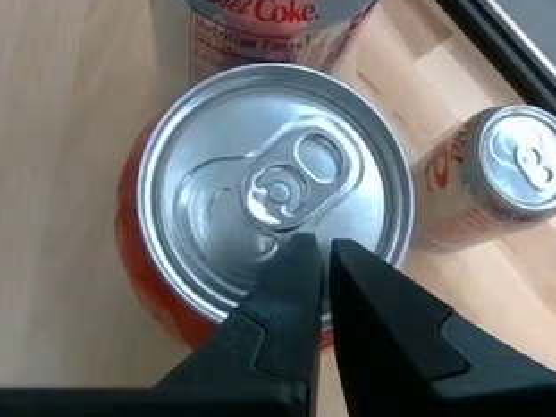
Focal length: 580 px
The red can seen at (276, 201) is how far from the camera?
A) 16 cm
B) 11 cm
B) 11 cm
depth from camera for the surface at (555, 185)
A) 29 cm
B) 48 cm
A) 29 cm
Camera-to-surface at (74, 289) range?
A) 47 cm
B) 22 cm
B) 22 cm
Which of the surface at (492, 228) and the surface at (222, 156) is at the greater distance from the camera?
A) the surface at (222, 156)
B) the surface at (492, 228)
B) the surface at (492, 228)
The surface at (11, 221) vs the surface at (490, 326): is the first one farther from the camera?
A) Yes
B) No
B) No
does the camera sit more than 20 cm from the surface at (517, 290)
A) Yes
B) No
A) Yes
